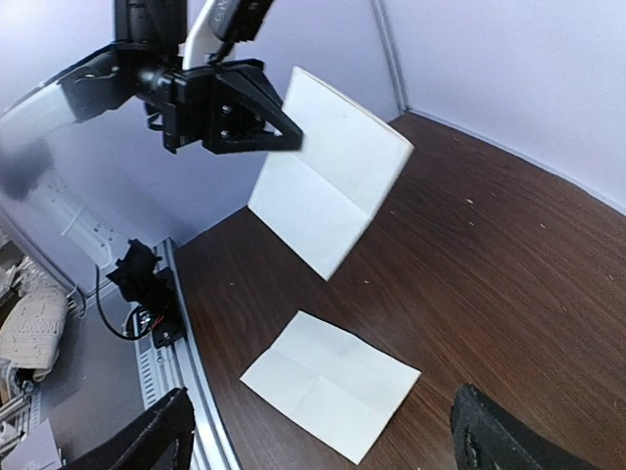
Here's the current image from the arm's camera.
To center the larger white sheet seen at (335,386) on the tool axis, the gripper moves 0.8 inches right and 9.6 inches down.
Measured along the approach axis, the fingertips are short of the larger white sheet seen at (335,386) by 8.5 inches.
